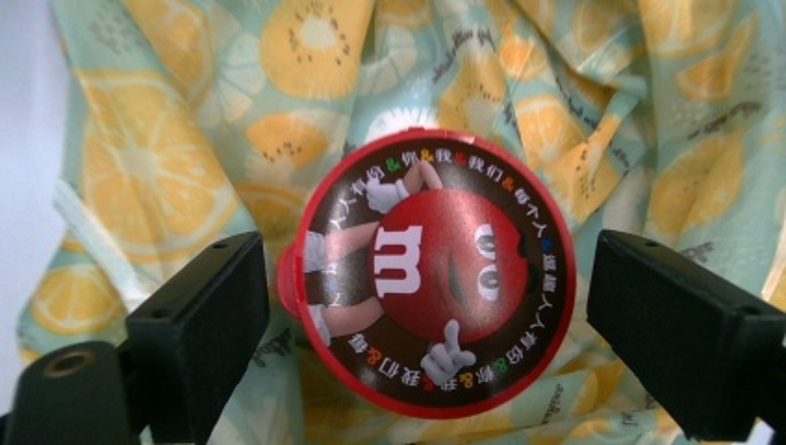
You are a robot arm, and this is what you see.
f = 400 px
depth of the round red candy tin	0.086 m
the round red candy tin - width	0.063 m
